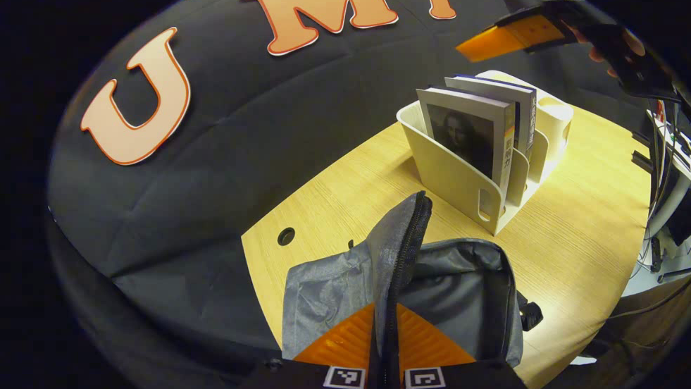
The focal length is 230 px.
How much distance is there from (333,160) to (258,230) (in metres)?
0.323

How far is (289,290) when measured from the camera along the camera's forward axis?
392 mm

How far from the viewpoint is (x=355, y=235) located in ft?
1.530

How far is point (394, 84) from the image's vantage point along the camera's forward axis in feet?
1.923

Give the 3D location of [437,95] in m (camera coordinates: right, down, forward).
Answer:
(0.128, -0.172, 0.287)

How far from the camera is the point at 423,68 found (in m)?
0.576

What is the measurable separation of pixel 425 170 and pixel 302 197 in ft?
1.168

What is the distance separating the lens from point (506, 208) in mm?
343

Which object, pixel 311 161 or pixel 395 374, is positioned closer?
pixel 395 374

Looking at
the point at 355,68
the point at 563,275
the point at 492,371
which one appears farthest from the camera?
the point at 355,68

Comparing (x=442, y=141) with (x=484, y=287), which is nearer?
(x=484, y=287)

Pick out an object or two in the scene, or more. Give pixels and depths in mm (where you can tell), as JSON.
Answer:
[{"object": "grey schoolbag", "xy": [456, 295], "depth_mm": 260}, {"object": "white bookshelf", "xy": [456, 182], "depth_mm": 335}, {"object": "portrait cover", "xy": [467, 137], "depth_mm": 293}, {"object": "wooden table", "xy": [580, 238]}]

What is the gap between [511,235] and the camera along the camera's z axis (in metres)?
0.313

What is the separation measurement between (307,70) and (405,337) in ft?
1.866

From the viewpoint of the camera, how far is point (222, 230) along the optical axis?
596 mm

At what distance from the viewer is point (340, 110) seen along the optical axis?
57.9cm

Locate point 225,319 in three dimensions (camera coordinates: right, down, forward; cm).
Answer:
(-45.2, 47.2, 59.5)

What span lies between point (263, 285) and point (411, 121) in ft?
1.708
